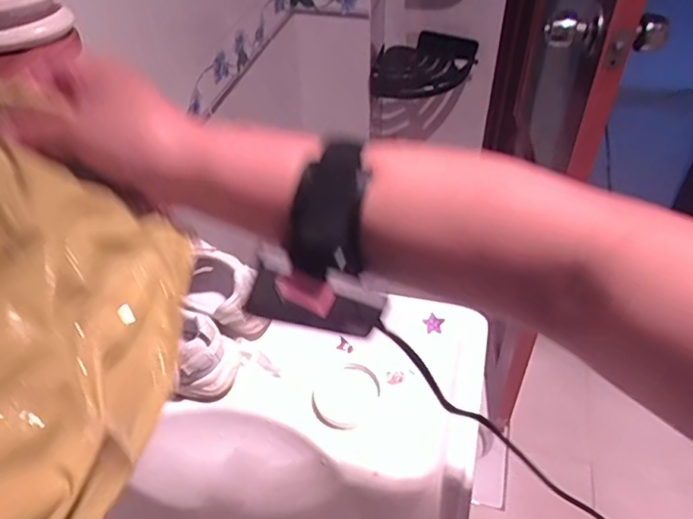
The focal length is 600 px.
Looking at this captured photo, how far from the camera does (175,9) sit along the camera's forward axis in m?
1.034

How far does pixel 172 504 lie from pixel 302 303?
40.7cm

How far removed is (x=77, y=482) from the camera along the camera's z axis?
0.802 ft

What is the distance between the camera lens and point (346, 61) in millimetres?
1245

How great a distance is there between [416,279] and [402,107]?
1.239 m

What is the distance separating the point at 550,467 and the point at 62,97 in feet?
4.785

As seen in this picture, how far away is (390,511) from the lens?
0.493 meters

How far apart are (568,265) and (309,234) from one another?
0.119 metres

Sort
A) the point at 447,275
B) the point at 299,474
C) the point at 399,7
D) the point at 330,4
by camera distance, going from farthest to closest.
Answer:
the point at 399,7, the point at 330,4, the point at 299,474, the point at 447,275

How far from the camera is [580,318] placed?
0.267 metres

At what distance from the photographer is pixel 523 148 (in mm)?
1342

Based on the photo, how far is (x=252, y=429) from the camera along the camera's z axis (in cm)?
58.7

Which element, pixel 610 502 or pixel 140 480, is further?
pixel 610 502

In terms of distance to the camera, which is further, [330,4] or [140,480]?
[330,4]

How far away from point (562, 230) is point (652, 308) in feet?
0.157

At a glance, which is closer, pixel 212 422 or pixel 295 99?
pixel 212 422

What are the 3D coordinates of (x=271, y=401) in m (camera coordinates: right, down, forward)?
(-0.075, 0.141, 0.594)

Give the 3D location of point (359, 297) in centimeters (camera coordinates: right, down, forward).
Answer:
(0.7, 1.9, 29.5)

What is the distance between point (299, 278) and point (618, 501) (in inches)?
55.99

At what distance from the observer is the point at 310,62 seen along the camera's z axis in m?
1.278

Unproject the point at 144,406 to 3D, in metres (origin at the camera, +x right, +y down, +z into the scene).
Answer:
(-0.100, 0.073, 0.296)

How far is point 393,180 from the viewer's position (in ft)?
0.941

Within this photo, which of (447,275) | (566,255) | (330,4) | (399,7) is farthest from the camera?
(399,7)
